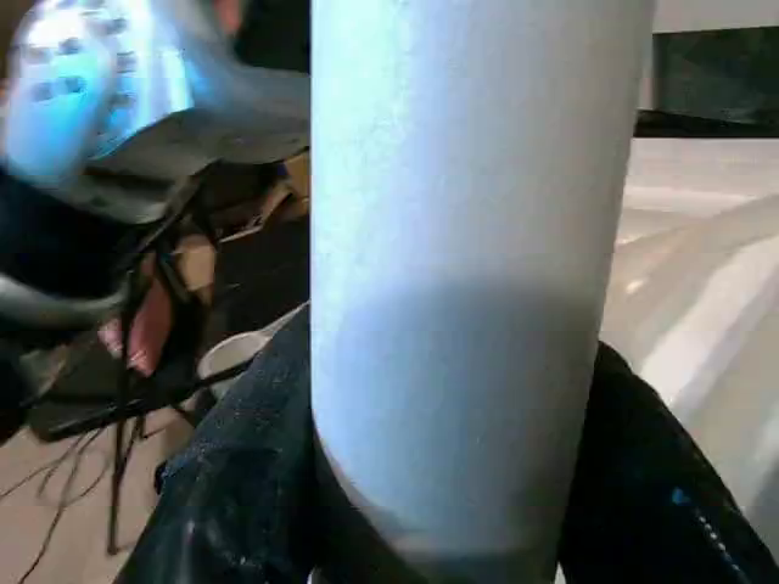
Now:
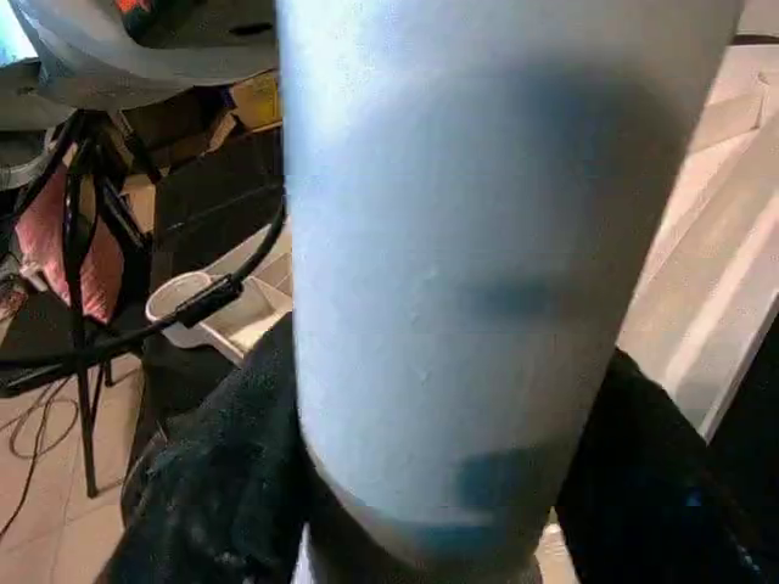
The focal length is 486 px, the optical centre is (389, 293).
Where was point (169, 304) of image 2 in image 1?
[226, 361]
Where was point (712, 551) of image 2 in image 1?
on the gripper
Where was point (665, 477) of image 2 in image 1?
on the gripper
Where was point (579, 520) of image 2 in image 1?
on the gripper
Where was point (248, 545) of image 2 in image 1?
on the gripper
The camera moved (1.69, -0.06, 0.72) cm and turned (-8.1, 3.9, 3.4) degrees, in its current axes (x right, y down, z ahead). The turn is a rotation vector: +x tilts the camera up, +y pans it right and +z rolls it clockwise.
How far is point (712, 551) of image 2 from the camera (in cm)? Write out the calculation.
Same point in image 1: it moves with the camera, so can't triangulate
Depth by eye ≈ 5.6 cm
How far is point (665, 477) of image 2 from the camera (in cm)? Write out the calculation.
Same point in image 1: it moves with the camera, so can't triangulate
Depth by eye ≈ 6.2 cm
